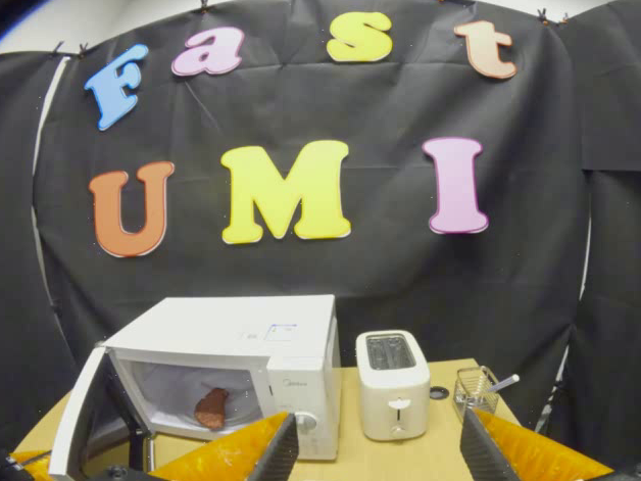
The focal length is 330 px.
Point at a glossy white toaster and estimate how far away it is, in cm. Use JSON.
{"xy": [392, 384], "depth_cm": 52.7}
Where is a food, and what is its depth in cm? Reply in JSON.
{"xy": [210, 406], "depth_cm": 56.6}
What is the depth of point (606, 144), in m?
0.656
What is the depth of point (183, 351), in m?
0.450
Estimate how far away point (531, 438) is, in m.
0.104
